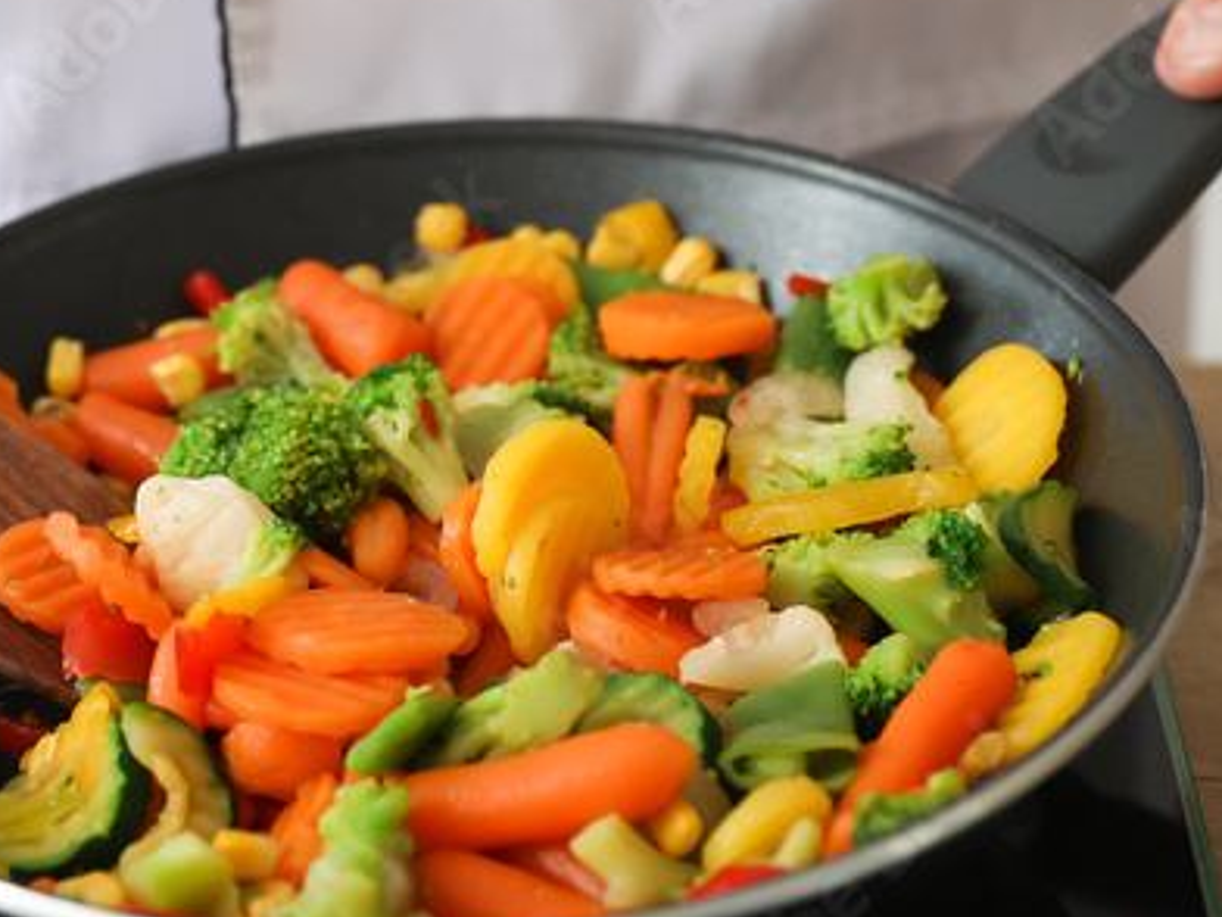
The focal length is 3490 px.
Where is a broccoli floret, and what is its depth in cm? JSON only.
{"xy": [288, 453], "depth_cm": 64.5}
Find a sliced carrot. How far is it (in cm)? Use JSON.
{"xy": [550, 787], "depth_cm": 57.2}
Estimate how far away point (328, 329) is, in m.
0.717
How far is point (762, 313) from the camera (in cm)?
70.8
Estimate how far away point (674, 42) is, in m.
0.834
